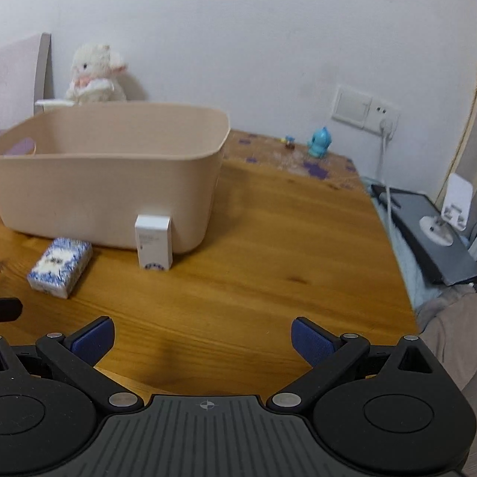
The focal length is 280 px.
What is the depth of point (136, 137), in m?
0.393
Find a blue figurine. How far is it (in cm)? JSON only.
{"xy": [318, 143], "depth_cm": 55.7}
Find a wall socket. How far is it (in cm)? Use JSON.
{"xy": [364, 112], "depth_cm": 53.3}
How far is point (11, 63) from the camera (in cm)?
53.5
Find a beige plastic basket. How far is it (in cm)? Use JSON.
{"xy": [105, 188], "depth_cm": 23.2}
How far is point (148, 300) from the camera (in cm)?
26.0
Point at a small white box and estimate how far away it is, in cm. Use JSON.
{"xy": [155, 242], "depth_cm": 25.8}
